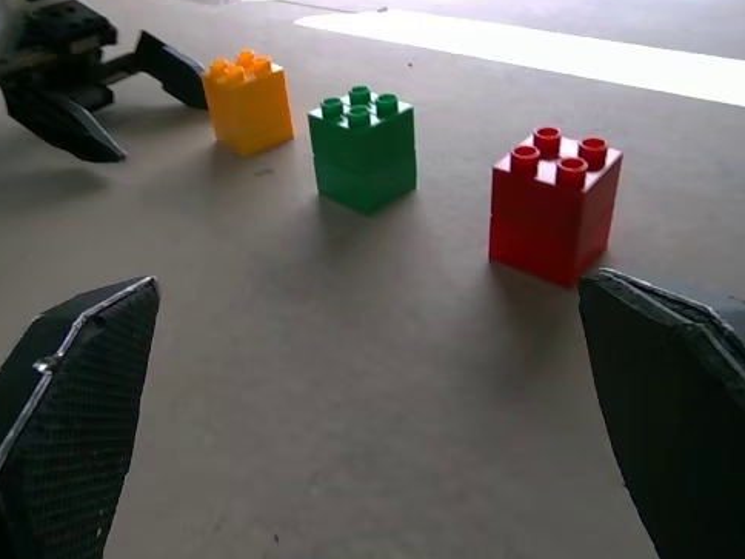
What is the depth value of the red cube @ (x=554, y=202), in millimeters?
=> 191 mm.
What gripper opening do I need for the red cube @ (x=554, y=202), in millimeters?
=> 41 mm.
